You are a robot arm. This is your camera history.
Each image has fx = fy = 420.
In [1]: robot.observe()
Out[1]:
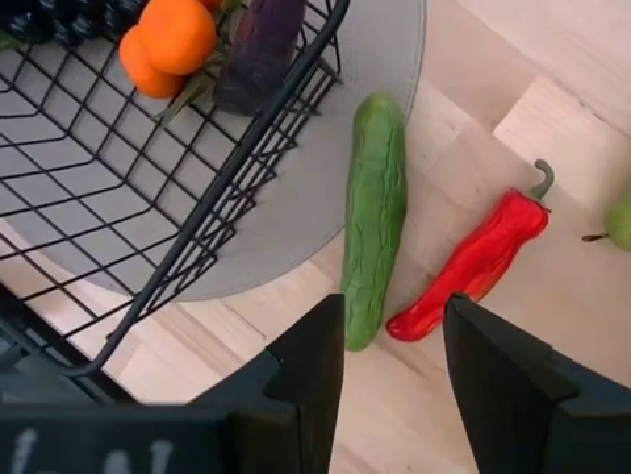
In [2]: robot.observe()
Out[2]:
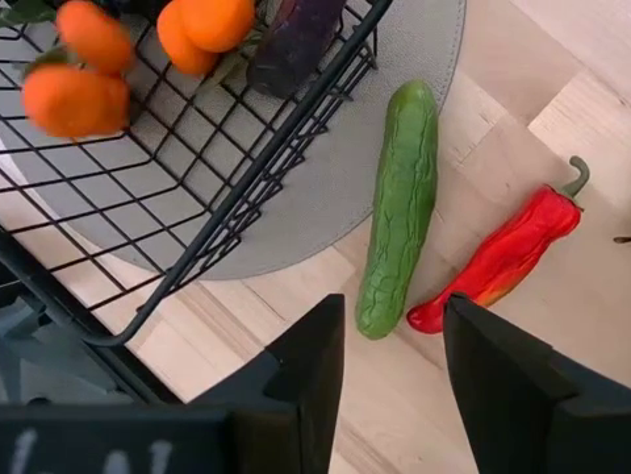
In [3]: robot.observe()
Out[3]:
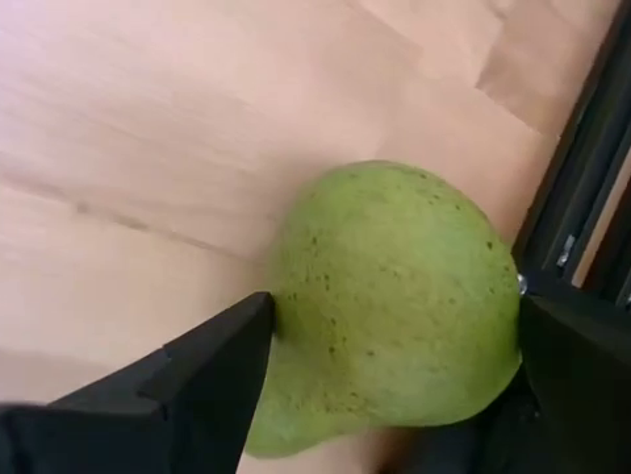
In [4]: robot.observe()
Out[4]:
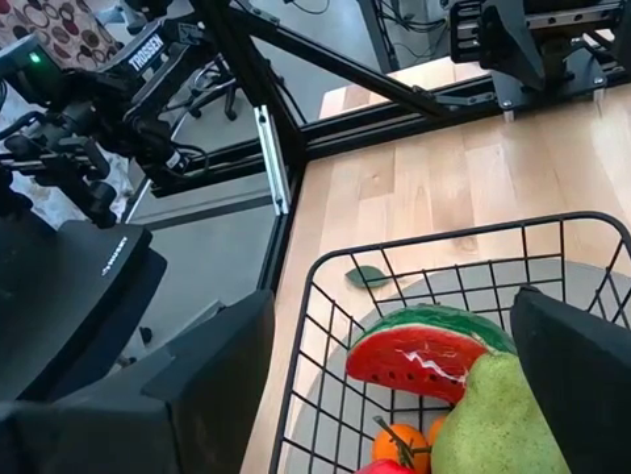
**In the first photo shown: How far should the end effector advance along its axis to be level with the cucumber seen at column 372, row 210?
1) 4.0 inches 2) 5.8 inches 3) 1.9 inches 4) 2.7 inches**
2

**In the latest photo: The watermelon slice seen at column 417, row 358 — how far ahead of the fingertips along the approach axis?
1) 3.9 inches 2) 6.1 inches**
2

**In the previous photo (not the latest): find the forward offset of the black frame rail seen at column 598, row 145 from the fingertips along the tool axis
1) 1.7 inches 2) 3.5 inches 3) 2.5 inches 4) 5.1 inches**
2

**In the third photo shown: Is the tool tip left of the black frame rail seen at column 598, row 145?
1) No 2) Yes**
2

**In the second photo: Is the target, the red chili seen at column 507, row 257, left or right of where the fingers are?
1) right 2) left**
1

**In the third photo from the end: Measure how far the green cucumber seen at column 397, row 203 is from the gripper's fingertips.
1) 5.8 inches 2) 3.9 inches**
1

